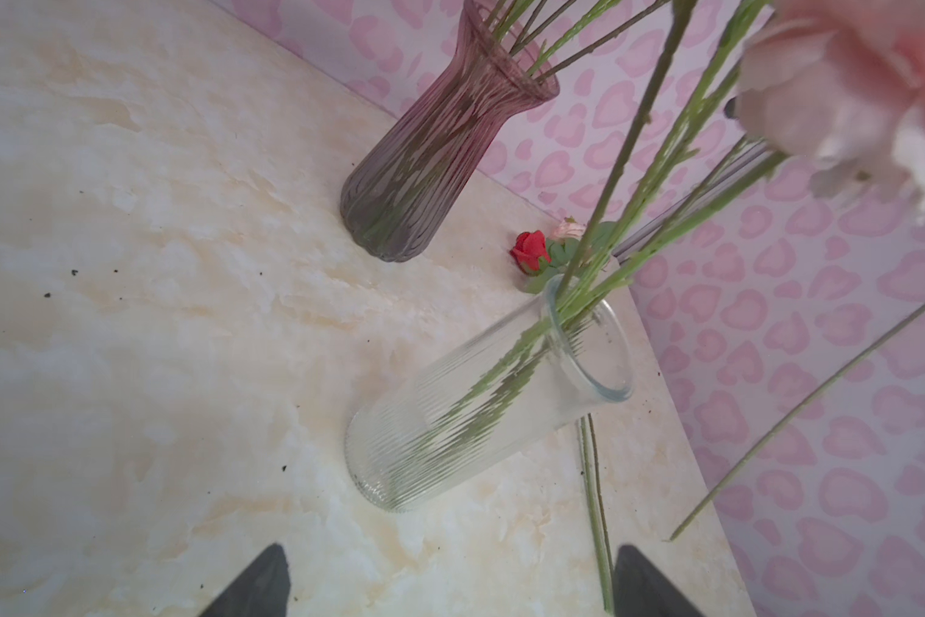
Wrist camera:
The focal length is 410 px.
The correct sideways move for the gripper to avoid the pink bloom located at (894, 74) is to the left.
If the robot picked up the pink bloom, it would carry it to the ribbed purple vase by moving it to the left in the frame.
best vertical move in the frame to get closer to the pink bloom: up
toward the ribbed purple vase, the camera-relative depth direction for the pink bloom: farther
